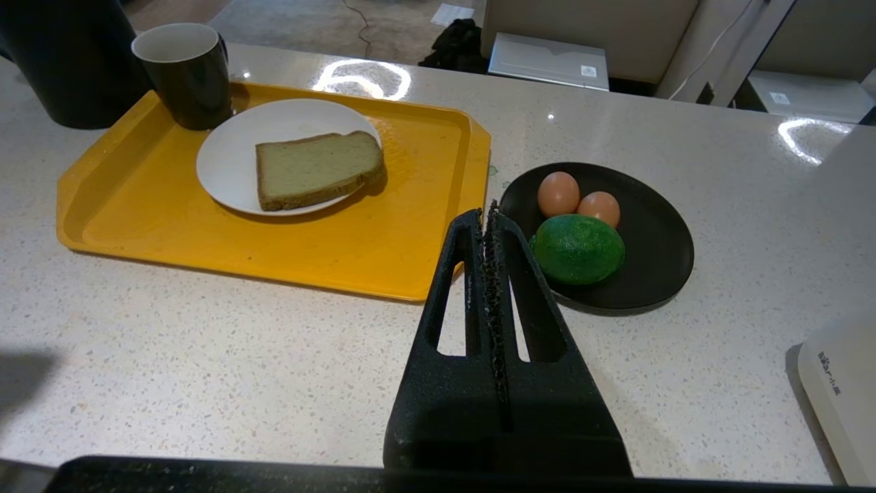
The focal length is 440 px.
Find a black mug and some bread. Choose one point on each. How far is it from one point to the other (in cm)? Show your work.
Black mug: pixel (181, 50), depth ~ 51.4 cm
Bread: pixel (311, 170), depth ~ 47.7 cm
Offset across the image ~ 22.2 cm
Depth offset = 51.4 - 47.7 = 3.7 cm
Distance = sqrt(offset across the image**2 + depth offset**2) = sqrt(22.2**2 + 3.7**2) = 22.5 cm
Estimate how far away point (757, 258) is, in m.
0.47
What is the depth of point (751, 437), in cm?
35.1
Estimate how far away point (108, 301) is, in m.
0.40
